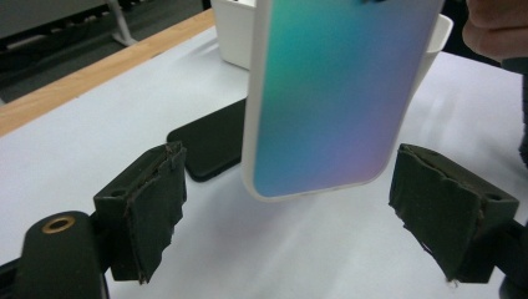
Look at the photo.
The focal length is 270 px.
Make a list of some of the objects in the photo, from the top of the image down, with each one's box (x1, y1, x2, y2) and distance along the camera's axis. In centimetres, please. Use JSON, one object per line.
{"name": "white plastic bin", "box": [212, 0, 453, 95], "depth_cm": 33.8}
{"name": "black smartphone", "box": [167, 98, 245, 182], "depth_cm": 28.5}

